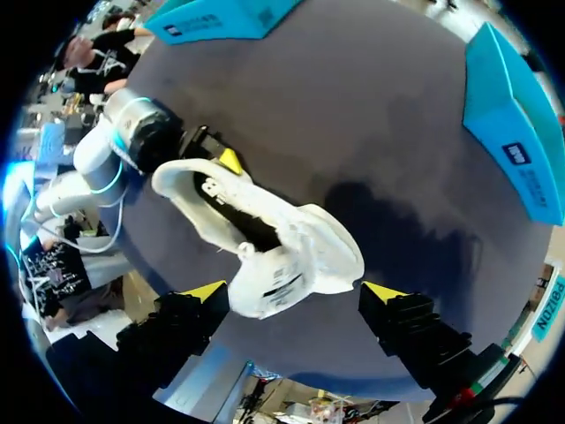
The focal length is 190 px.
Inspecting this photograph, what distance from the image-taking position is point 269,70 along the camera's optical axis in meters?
0.24

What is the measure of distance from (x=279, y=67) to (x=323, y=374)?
61.7cm

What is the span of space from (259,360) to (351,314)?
24.3cm

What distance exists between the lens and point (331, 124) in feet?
0.80

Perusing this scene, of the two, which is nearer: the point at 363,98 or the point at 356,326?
the point at 363,98

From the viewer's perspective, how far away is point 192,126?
0.28m

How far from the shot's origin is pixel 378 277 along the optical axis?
258mm

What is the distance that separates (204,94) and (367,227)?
37.8cm

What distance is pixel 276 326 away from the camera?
0.990 feet

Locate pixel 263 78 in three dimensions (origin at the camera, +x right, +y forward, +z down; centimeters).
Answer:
(-5.4, 24.9, -23.7)

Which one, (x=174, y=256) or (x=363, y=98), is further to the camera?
(x=174, y=256)

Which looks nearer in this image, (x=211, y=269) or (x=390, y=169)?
(x=390, y=169)

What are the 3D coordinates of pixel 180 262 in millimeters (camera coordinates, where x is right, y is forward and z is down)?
(-237, 325, 94)

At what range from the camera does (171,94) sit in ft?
0.94

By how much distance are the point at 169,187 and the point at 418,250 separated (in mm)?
367

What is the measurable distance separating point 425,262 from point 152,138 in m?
0.44

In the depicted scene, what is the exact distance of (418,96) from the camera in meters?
0.21

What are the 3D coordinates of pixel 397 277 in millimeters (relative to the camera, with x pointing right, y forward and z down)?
(164, 253, 96)

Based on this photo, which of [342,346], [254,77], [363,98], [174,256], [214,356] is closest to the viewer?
[363,98]

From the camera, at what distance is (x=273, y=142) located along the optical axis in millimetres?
261

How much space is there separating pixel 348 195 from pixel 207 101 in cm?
30.7

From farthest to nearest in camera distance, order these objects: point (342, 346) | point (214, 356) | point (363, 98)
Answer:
point (214, 356), point (342, 346), point (363, 98)

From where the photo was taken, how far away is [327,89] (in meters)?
0.23
